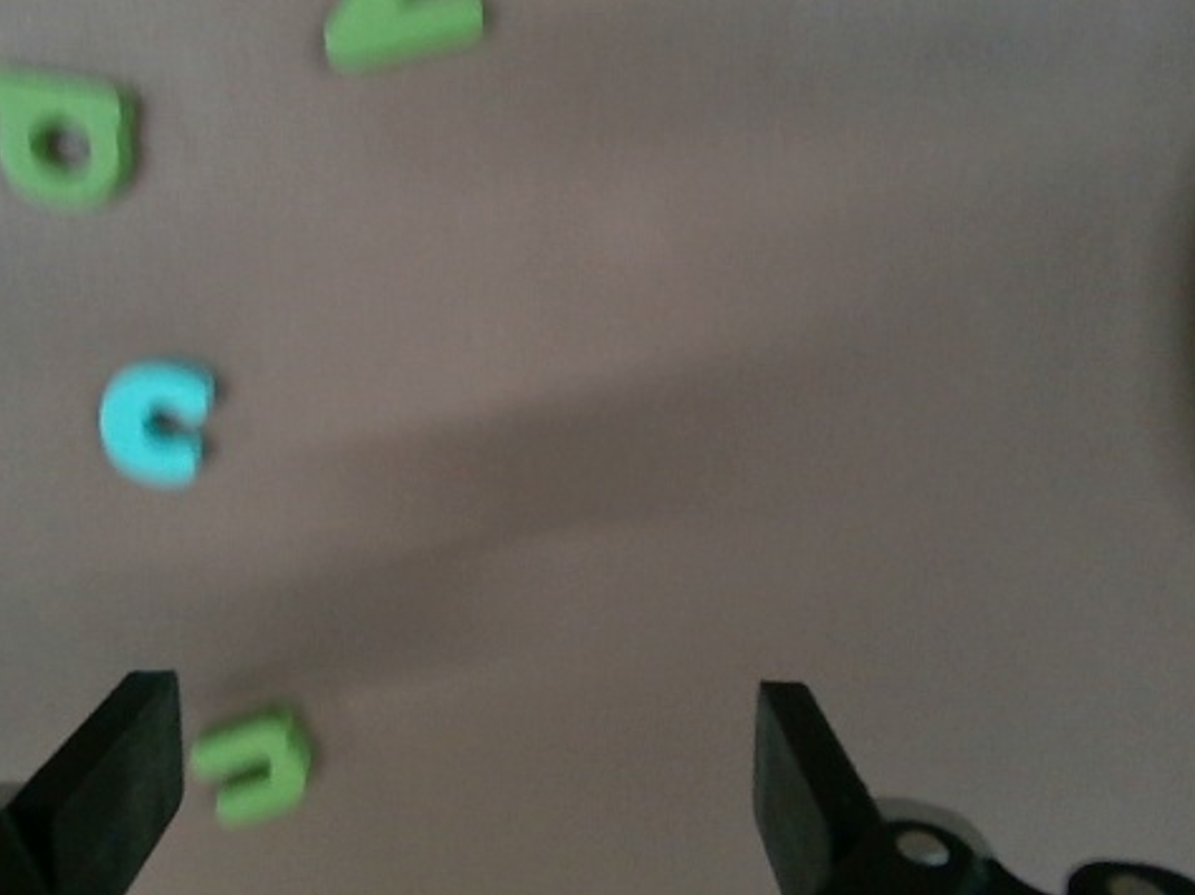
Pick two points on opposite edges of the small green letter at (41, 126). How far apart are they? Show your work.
Actual size ≈ 2.5 cm
Opposite edges: (31, 199), (49, 74)
Size in pixels = sqrt((49 - 31)^2 + (199 - 74)^2) = 126 px
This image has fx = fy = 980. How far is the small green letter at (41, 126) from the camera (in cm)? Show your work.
Distance from the camera = focal length * actual size / size in pixels = 980 * 2.5 / 126 = 19.4 cm
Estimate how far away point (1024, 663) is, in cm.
24.9
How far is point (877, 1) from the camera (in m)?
0.205
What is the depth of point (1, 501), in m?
0.218
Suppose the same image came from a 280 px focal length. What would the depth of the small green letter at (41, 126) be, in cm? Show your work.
Distance from the camera = focal length * actual size / size in pixels = 280 * 2.5 / 126 = 5.6 cm
